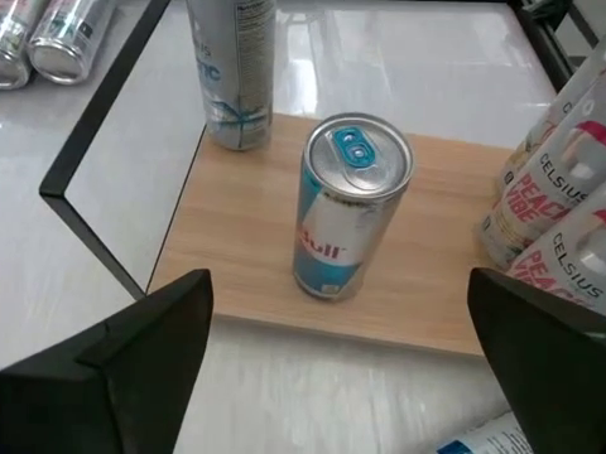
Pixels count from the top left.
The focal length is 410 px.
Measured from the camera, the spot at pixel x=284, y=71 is 47.4 cm away.
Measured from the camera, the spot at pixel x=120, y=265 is 23.3 cm away.
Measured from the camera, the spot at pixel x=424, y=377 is 31.8 cm away.
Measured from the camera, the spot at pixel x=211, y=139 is 35.9 cm away.
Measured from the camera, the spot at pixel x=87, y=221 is 19.2 cm away.
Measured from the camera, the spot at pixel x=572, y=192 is 23.6 cm away.
